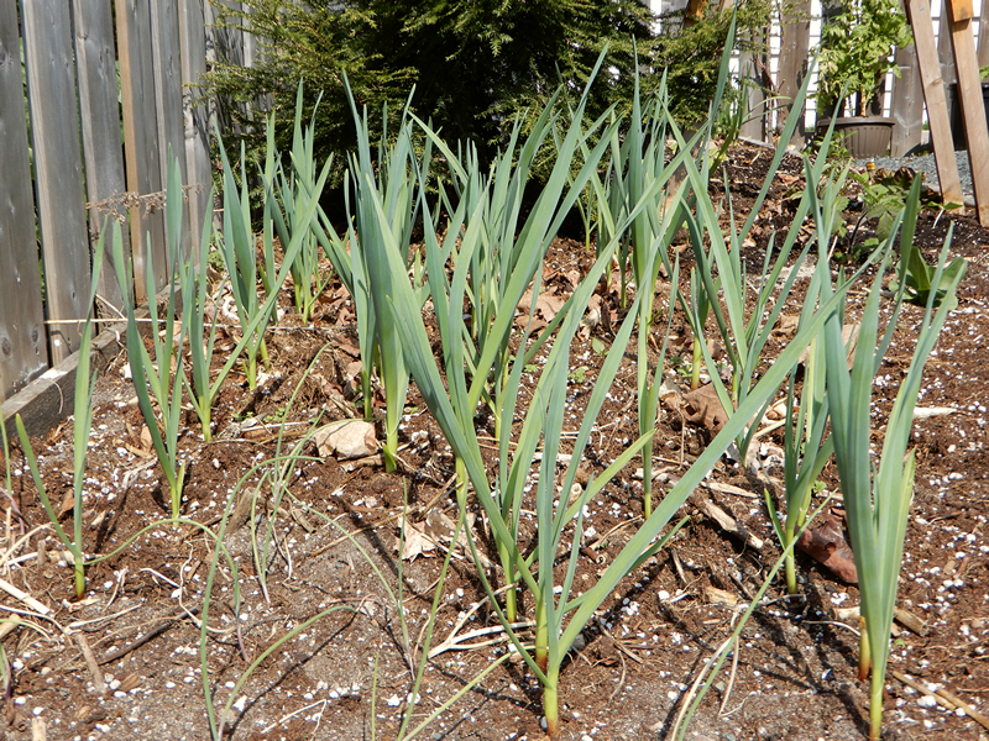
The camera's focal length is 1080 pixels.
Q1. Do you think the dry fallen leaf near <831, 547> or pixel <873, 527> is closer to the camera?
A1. pixel <873, 527>

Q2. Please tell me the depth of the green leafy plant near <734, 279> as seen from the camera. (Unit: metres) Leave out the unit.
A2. 1.139

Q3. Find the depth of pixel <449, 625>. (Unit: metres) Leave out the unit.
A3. 1.068

